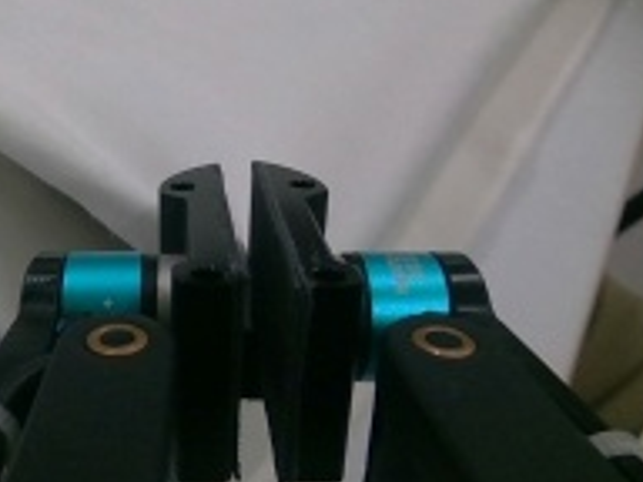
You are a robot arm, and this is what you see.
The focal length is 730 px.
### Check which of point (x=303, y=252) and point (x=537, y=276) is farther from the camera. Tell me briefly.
Point (x=537, y=276) is the more distant one.

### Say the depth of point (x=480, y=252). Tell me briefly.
Maybe 20.7 cm.

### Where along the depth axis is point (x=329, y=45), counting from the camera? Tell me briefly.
23.3 cm.

